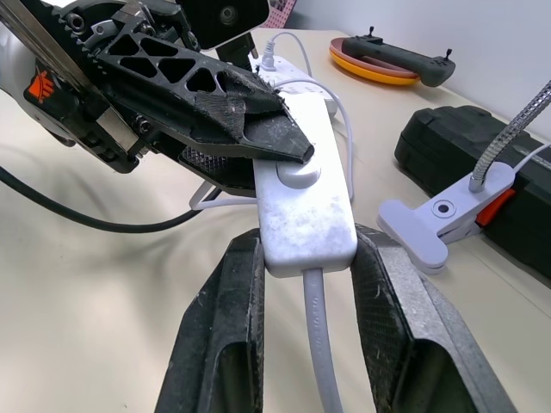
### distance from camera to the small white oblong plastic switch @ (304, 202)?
9.5 centimetres

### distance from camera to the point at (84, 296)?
20.4 centimetres

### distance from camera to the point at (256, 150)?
10.1 centimetres

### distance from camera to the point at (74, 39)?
10.5 centimetres

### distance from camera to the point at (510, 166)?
28.7 centimetres

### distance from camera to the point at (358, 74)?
63.3 centimetres

